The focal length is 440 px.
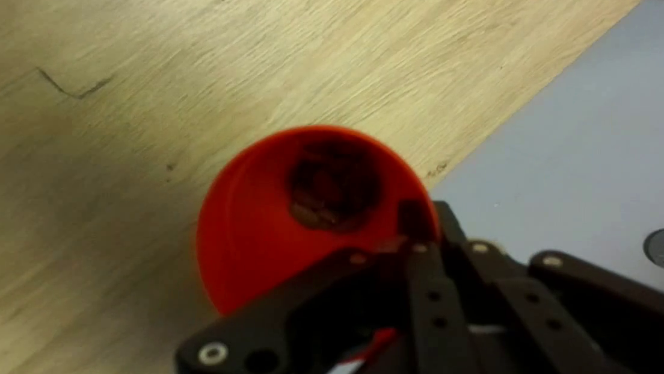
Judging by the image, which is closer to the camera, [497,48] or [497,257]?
[497,257]

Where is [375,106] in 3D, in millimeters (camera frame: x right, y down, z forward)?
(36, -68, 373)

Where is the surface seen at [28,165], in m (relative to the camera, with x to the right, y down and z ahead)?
(-0.192, -0.014, 0.280)

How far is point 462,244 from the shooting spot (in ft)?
0.432

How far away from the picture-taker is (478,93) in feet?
1.402

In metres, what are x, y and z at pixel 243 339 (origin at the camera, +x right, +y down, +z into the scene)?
(-0.018, 0.031, 0.090)

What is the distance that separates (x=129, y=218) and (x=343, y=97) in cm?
18.4

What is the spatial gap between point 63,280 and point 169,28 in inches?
7.53

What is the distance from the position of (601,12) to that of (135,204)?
0.502m

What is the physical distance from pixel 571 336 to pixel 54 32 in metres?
0.299

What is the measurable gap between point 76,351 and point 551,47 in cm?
52.0

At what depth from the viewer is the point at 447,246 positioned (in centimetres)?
13.8

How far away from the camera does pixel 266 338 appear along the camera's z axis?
0.090 meters

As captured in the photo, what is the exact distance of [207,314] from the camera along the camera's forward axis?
372mm

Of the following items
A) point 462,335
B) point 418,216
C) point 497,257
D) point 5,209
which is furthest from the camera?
point 5,209

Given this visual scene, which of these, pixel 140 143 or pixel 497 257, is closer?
pixel 497 257

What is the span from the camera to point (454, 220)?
0.150 meters

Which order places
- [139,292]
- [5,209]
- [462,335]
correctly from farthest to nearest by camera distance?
[139,292], [5,209], [462,335]

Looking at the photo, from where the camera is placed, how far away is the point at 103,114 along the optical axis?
28.9 cm

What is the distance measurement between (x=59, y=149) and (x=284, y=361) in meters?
0.266

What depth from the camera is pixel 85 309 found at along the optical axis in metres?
0.329

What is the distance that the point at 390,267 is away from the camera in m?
0.126

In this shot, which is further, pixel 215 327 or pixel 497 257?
pixel 497 257
